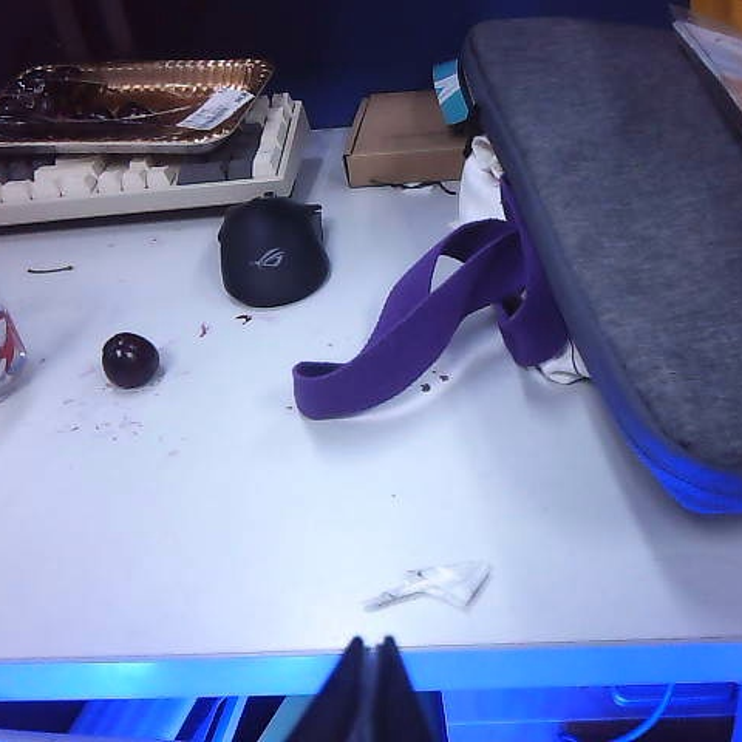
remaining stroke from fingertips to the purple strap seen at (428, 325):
23.3 cm
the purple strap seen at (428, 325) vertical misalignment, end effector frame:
down: 7.5 cm
